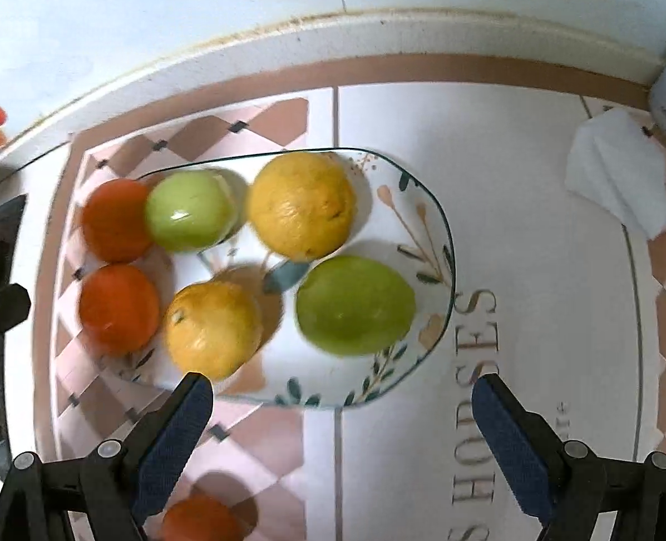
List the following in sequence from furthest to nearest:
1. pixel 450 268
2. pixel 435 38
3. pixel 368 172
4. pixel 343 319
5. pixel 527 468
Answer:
pixel 435 38 > pixel 368 172 > pixel 450 268 > pixel 343 319 > pixel 527 468

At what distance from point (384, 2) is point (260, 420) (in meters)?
0.33

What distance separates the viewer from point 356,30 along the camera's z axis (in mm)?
231

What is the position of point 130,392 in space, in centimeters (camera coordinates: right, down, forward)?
(-16.2, 9.6, 22.6)

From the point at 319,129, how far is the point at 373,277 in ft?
0.48

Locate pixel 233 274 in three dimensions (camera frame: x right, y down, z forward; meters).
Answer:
(-0.067, 0.002, 0.225)

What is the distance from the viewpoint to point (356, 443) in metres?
0.19

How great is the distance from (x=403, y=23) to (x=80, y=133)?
1.237ft

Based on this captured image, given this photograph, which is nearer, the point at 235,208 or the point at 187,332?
the point at 187,332

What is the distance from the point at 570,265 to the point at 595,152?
9.7cm

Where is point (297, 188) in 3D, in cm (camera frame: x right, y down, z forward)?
(-1.8, -4.1, 16.6)

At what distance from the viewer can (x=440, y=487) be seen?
0.580 feet

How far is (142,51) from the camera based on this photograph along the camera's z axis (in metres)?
0.24

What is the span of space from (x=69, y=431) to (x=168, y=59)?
14.34 inches

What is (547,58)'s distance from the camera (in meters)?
0.23

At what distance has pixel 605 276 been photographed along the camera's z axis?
0.615 feet

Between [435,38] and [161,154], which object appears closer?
[435,38]

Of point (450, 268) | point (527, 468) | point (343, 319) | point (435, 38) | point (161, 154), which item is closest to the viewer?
point (527, 468)

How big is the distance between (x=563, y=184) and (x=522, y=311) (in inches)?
4.10

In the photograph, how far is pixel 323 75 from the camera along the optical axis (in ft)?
0.86

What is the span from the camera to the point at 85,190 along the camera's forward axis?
0.938ft

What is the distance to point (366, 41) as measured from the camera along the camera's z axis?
24.3cm

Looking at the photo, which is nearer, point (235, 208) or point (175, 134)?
point (235, 208)
